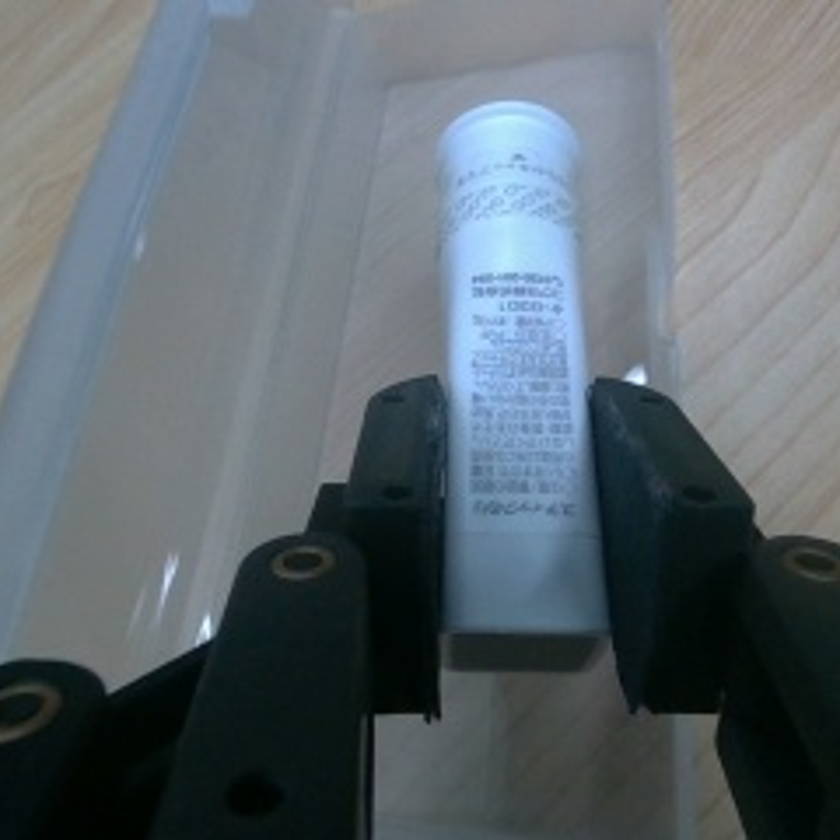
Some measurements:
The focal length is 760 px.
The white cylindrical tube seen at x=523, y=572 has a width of 2 centimeters.
